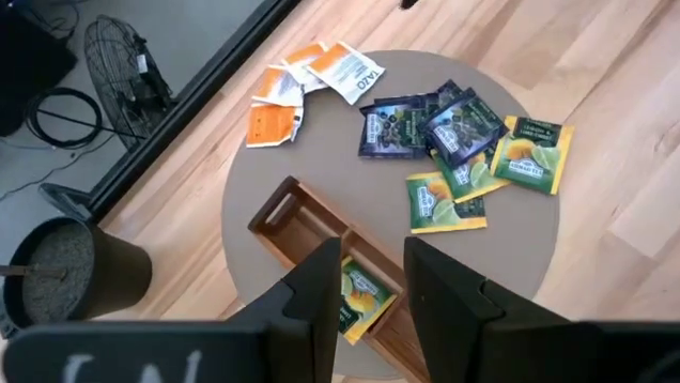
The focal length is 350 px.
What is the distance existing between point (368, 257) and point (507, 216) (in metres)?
0.147

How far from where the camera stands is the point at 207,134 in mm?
480

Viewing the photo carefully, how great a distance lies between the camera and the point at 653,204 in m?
0.316

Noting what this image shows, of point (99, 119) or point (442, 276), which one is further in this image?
point (99, 119)

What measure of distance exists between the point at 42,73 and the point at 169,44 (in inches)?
27.94

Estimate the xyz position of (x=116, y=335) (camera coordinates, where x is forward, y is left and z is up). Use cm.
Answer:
(3.5, 2.3, -1.5)

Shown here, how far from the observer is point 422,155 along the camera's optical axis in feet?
1.257

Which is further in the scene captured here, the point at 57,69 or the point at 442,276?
the point at 57,69

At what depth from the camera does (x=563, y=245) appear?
0.326 m

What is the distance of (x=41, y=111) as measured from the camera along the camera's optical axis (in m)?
1.805

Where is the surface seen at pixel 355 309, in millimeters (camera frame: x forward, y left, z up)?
(319, -14, -109)

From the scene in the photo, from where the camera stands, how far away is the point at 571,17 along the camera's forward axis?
1.273ft

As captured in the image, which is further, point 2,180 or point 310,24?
point 2,180

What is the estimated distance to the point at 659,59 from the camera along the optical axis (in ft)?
1.150

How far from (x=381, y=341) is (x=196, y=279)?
0.796ft

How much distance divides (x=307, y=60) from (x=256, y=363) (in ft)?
1.511

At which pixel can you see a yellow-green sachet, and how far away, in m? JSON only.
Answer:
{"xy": [361, 299], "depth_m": 0.325}

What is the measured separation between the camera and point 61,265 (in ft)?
1.230
